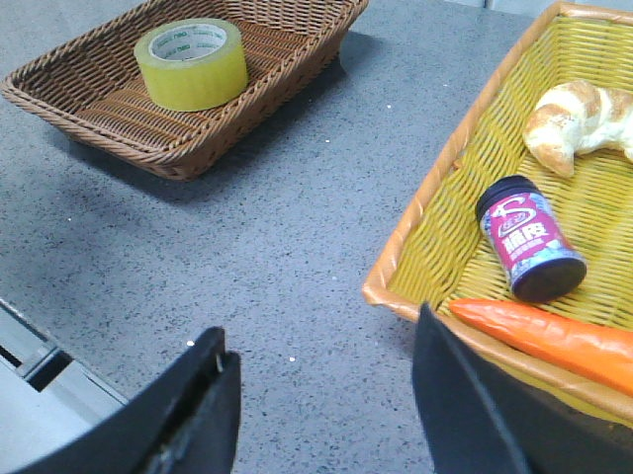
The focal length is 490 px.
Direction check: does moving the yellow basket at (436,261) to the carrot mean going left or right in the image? Right.
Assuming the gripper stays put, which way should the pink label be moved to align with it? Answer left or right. Left.
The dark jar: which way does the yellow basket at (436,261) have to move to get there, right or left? Right.
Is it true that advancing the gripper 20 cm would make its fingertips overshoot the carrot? Yes.
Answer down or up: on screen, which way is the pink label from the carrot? Up.
